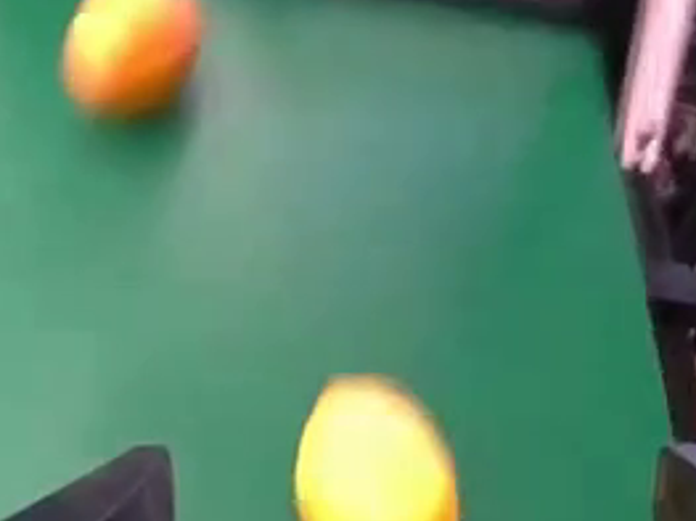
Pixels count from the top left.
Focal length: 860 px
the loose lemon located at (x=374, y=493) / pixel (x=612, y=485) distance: 11.5 cm.
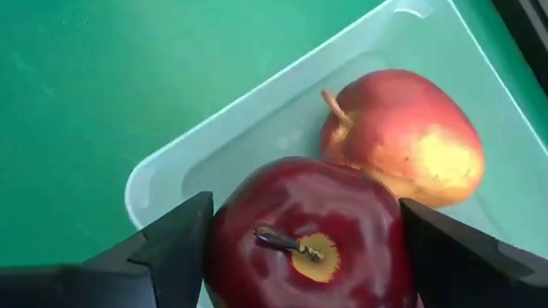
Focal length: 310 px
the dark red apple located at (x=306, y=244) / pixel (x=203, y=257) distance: 3.0 cm.
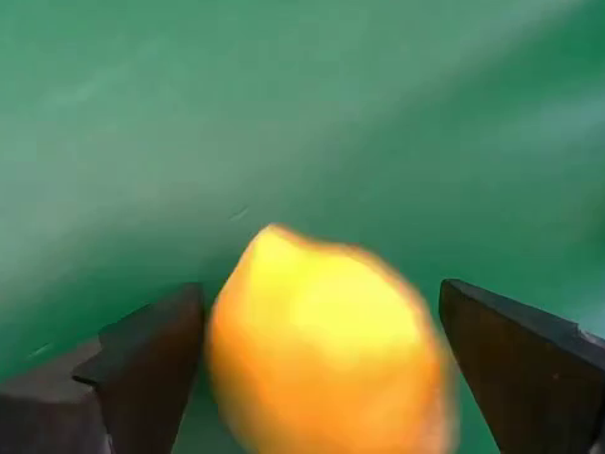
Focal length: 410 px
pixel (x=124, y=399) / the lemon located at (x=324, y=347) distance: 4.3 cm.
